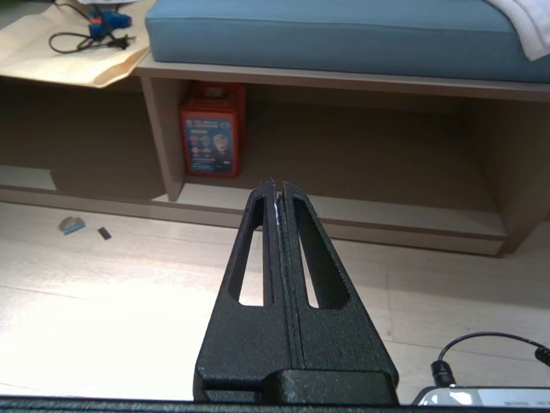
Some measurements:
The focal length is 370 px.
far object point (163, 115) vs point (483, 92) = point (163, 115)
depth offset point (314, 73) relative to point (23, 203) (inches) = -12
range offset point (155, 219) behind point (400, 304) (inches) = 5
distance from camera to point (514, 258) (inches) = 37
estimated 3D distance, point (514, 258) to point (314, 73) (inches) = 27
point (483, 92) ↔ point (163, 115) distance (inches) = 24
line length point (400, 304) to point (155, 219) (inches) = 25
